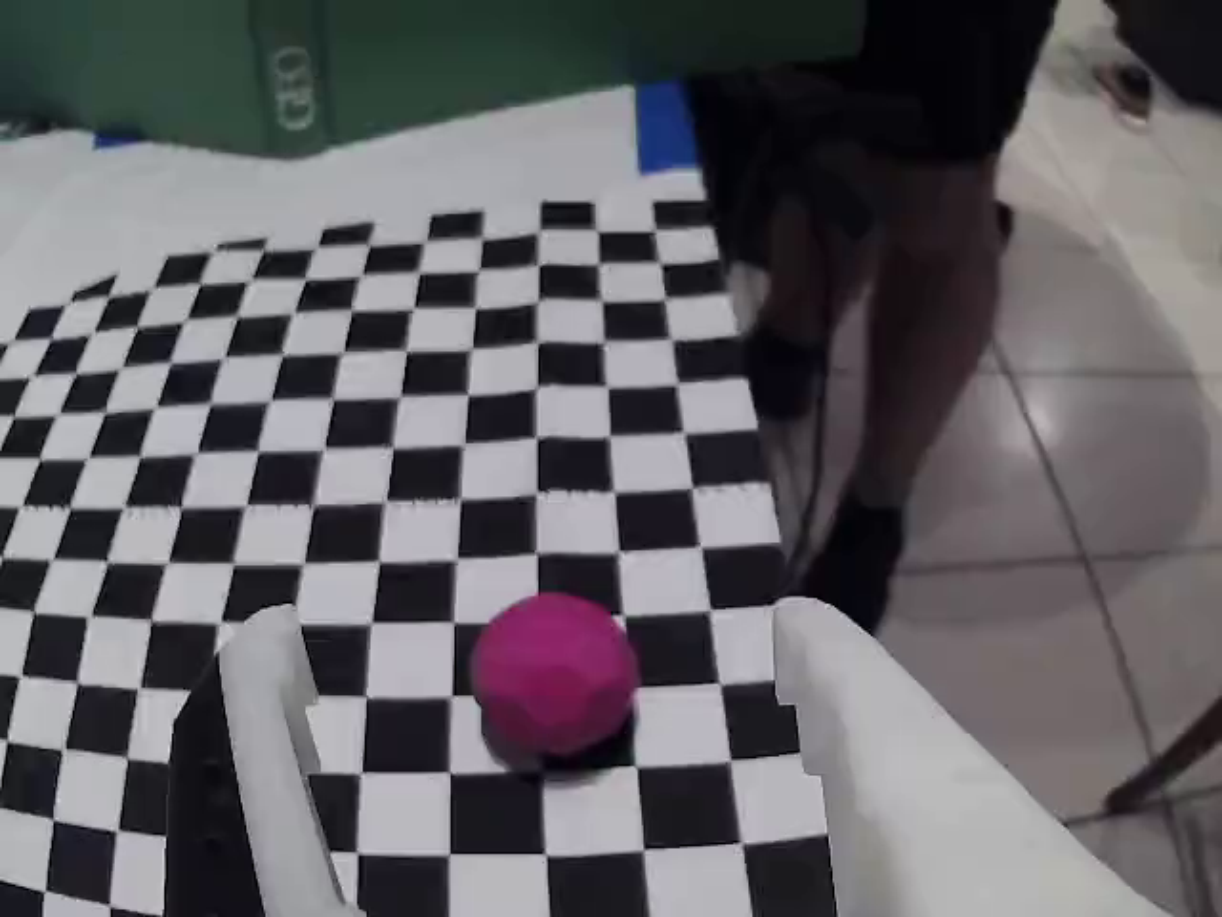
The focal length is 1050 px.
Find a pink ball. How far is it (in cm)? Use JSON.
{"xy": [554, 663], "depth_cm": 19.5}
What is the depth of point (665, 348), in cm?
31.1
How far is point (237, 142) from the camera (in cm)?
38.3
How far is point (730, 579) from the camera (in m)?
0.25
